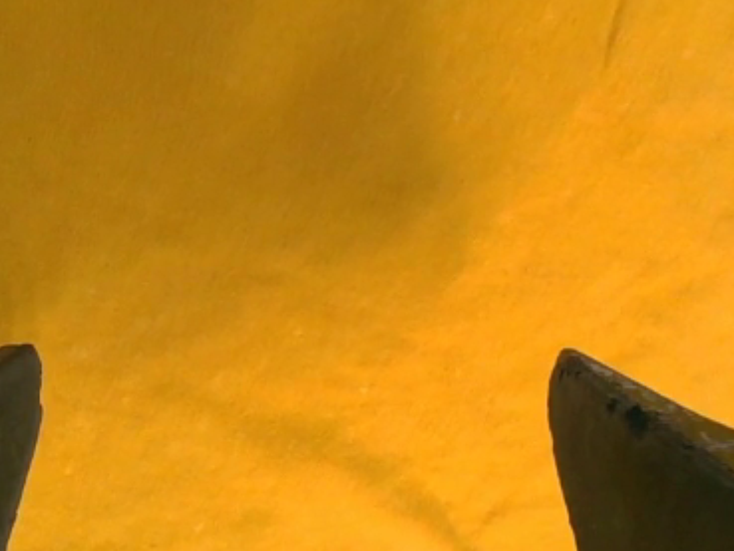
[request] What is the depth value of the spot at pixel x=4, y=476?
[reply] The depth of the spot at pixel x=4, y=476 is 13.0 centimeters.
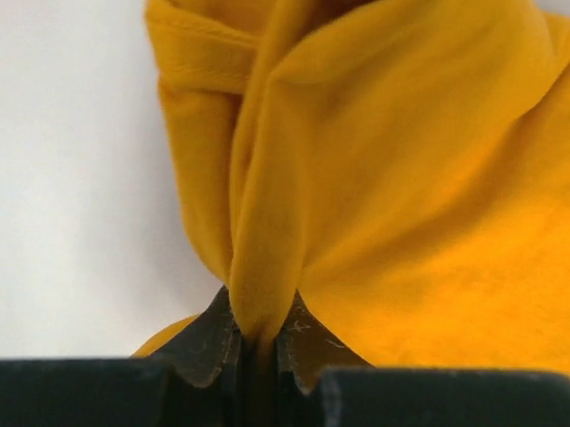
[request] What is the depth value of the spot at pixel x=103, y=291?
[reply] The depth of the spot at pixel x=103, y=291 is 22.8 centimeters.
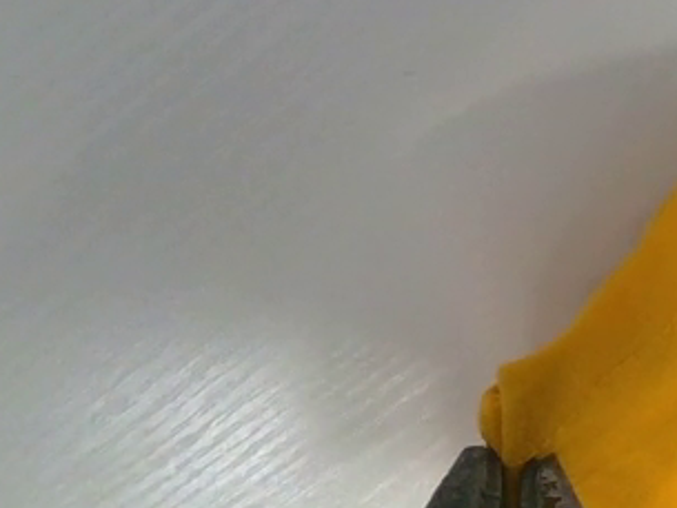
[request] What is the depth value of the spot at pixel x=538, y=466?
[reply] The depth of the spot at pixel x=538, y=466 is 12.8 centimeters.
